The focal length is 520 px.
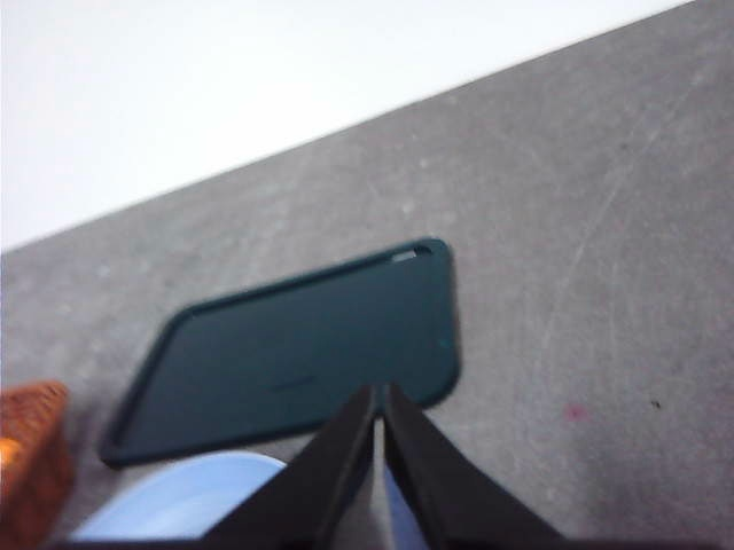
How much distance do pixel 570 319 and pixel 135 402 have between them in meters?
0.32

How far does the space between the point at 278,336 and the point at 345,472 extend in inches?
12.69

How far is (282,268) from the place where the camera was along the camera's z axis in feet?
1.58

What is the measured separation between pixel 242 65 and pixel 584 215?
0.51 metres

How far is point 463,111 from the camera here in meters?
0.62

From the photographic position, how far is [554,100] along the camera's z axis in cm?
54.7

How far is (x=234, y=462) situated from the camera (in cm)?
29.1

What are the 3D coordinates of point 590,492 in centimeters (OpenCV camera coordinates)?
(9.4, 9.6, 23.0)

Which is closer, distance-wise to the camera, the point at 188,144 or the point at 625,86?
the point at 625,86

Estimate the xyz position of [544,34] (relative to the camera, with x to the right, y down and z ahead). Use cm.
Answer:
(20.8, -29.8, 64.9)

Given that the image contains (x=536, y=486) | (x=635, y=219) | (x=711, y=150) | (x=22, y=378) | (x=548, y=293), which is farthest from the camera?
(x=22, y=378)

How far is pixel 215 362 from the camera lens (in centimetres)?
39.9

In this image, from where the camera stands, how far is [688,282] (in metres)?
0.30

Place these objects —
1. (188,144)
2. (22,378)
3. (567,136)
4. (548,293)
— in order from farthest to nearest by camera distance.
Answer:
(188,144) > (22,378) > (567,136) > (548,293)

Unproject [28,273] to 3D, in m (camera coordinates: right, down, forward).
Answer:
(-0.508, -0.001, 0.758)

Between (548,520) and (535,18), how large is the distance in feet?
1.97

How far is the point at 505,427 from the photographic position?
0.27 m

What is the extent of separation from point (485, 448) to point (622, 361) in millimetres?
85

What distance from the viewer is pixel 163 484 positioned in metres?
0.30

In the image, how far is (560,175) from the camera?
1.416 ft

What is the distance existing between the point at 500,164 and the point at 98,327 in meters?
0.43

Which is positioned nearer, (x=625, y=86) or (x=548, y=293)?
(x=548, y=293)

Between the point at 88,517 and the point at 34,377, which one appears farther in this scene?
the point at 34,377
